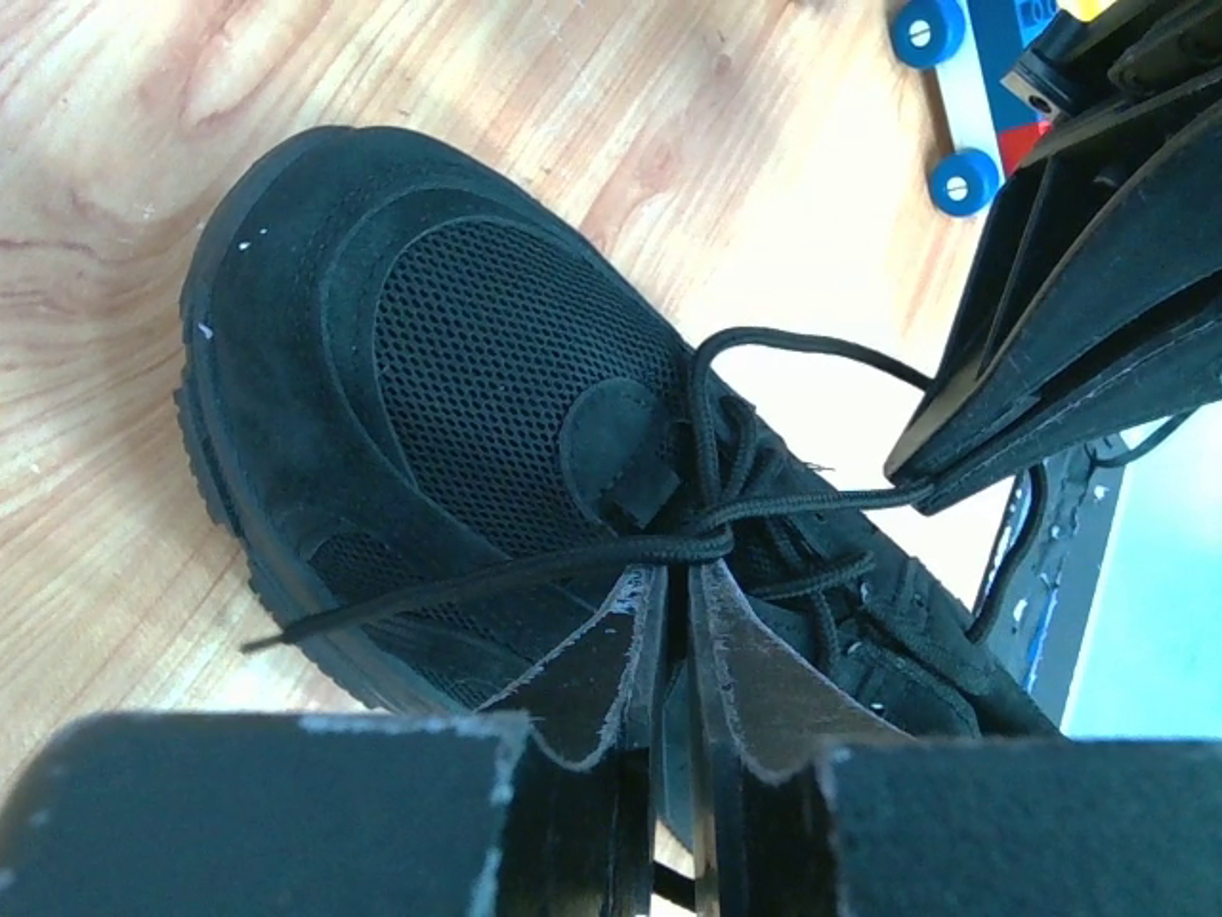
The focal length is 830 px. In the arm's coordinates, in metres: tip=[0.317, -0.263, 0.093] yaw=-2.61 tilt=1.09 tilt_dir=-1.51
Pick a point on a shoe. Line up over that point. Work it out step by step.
Shoe: pixel (470, 438)
Where the gripper would land: (462, 537)
Error right in the picture ≈ -0.031 m
Error up in the picture ≈ 0.022 m
Picture right, in the arm's axes = (cos(yaw), sin(yaw)) = (cos(-2.61), sin(-2.61)) = (-0.862, -0.507)
Picture up, in the arm's axes = (-sin(yaw), cos(yaw)) = (0.507, -0.862)
Move = error right × picture right + error up × picture up = -0.031 × (-0.862, -0.507) + 0.022 × (0.507, -0.862) = (0.038, -0.003) m
Goal = tip + move = (0.317, -0.263) + (0.038, -0.003) = (0.355, -0.266) m
Length of the move = √(0.038² + (-0.003)²) = 0.038 m
Lined up before the move (within 0.02 m)? 0.038 ≥ 0.02, so no
